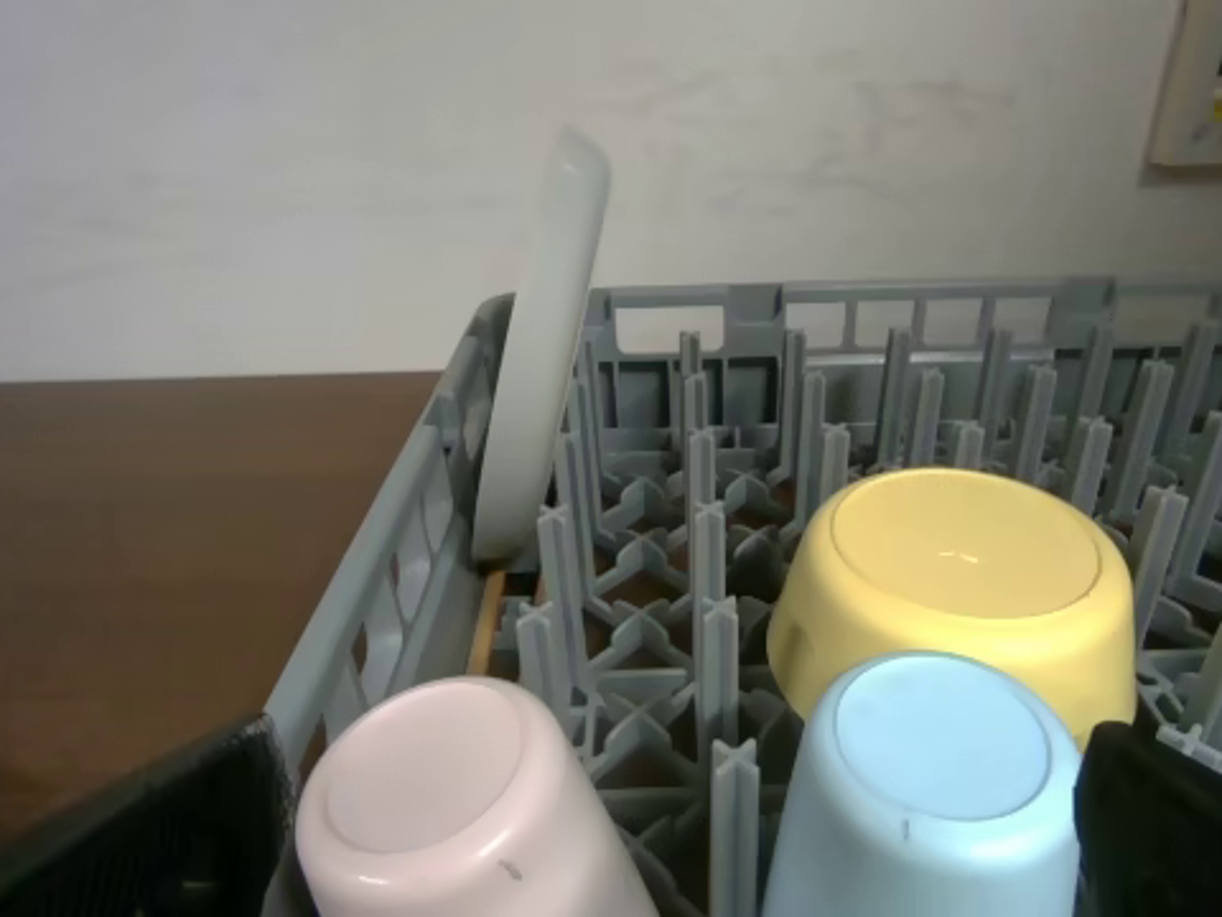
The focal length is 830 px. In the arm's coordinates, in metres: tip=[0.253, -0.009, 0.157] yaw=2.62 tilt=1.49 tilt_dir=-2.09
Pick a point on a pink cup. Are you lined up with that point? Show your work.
Pink cup: at (441, 803)
Going straight down, the gripper lands: below the picture
Error right in the picture ~ -0.049 m
Error up in the picture ~ 0.045 m
Picture right, in the arm's axes = (cos(yaw), sin(yaw)) = (cos(2.62), sin(2.62)) = (-0.867, 0.498)
Picture up, in the arm's axes = (-sin(yaw), cos(yaw)) = (-0.498, -0.867)
Move = error right * picture right + error up * picture up = -0.049 * (-0.867, 0.498) + 0.045 * (-0.498, -0.867) = (0.020, -0.063) m
Target = tip + move = (0.253, -0.009) + (0.020, -0.063) = (0.273, -0.072) m
Length of the move = sqrt(0.020**2 + (-0.063)**2) = 0.066 m
Lined up (within 0.02 m)? 0.066 >= 0.02, so no
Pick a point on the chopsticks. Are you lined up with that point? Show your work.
Chopsticks: at (484, 622)
Going straight down, the gripper lands: below the picture
Error right in the picture ~ -0.085 m
Error up in the picture ~ 0.200 m
Picture right, in the arm's axes = (cos(yaw), sin(yaw)) = (cos(2.62), sin(2.62)) = (-0.867, 0.498)
Picture up, in the arm's axes = (-sin(yaw), cos(yaw)) = (-0.498, -0.867)
Move = error right * picture right + error up * picture up = -0.085 * (-0.867, 0.498) + 0.200 * (-0.498, -0.867) = (-0.026, -0.216) m
Target = tip + move = (0.253, -0.009) + (-0.026, -0.216) = (0.227, -0.225) m
Length of the move = sqrt((-0.026)**2 + (-0.216)**2) = 0.218 m
Lined up (within 0.02 m)? 0.218 >= 0.02, so no
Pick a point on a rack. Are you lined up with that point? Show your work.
Rack: at (380, 612)
Going straight down, the gripper lands: below the picture
Error right in the picture ~ -0.094 m
Error up in the picture ~ 0.132 m
Picture right, in the arm's axes = (cos(yaw), sin(yaw)) = (cos(2.62), sin(2.62)) = (-0.867, 0.498)
Picture up, in the arm's axes = (-sin(yaw), cos(yaw)) = (-0.498, -0.867)
Move = error right * picture right + error up * picture up = -0.094 * (-0.867, 0.498) + 0.132 * (-0.498, -0.867) = (0.016, -0.161) m
Target = tip + move = (0.253, -0.009) + (0.016, -0.161) = (0.269, -0.170) m
Length of the move = sqrt(0.016**2 + (-0.161)**2) = 0.162 m
Lined up (within 0.02 m)? 0.162 >= 0.02, so no
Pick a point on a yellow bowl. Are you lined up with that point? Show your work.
Yellow bowl: at (961, 574)
Going straight down, the gripper lands: below the picture
Error right in the picture ~ 0.081 m
Error up in the picture ~ 0.131 m
Picture right, in the arm's axes = (cos(yaw), sin(yaw)) = (cos(2.62), sin(2.62)) = (-0.867, 0.498)
Picture up, in the arm's axes = (-sin(yaw), cos(yaw)) = (-0.498, -0.867)
Move = error right * picture right + error up * picture up = 0.081 * (-0.867, 0.498) + 0.131 * (-0.498, -0.867) = (-0.135, -0.073) m
Target = tip + move = (0.253, -0.009) + (-0.135, -0.073) = (0.118, -0.082) m
Length of the move = sqrt((-0.135)**2 + (-0.073)**2) = 0.153 m
Lined up (within 0.02 m)? 0.153 >= 0.02, so no
